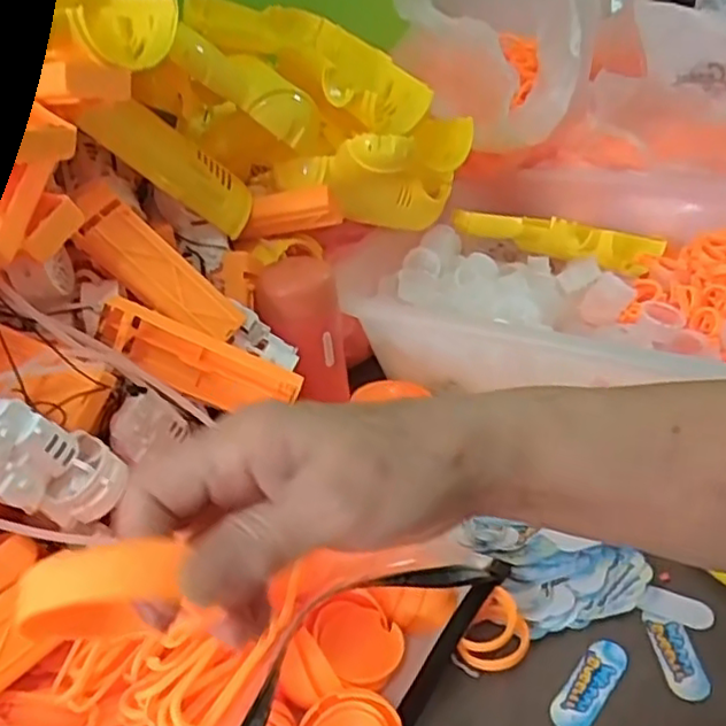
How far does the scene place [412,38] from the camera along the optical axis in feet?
2.16

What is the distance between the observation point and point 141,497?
0.709 feet

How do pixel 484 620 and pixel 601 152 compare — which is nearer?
pixel 484 620

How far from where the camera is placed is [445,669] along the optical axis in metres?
0.34

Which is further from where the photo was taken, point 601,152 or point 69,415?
point 601,152

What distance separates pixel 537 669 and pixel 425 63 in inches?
20.08

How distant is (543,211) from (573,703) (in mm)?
459

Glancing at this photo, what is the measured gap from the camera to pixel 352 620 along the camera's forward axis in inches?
13.68

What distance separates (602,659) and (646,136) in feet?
1.38

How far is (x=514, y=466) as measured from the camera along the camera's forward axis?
241mm

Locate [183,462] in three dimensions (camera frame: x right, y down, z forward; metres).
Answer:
(-0.054, 0.030, 0.219)

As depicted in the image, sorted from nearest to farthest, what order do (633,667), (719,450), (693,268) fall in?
(719,450)
(633,667)
(693,268)

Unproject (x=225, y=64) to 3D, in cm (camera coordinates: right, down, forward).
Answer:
(-8.0, -17.3, 42.5)

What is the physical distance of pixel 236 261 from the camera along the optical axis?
0.46 metres

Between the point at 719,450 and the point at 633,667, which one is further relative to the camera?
the point at 633,667

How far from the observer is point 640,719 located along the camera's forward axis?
31.9 centimetres

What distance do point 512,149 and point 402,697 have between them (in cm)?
44.9

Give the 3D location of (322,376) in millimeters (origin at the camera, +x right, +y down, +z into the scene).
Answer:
(-26, 8, 471)

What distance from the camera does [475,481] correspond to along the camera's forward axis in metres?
0.24

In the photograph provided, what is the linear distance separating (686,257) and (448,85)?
250mm

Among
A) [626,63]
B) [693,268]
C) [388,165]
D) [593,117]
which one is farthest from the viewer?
[626,63]

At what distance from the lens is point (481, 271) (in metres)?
0.53

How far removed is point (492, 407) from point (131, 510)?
0.12 metres
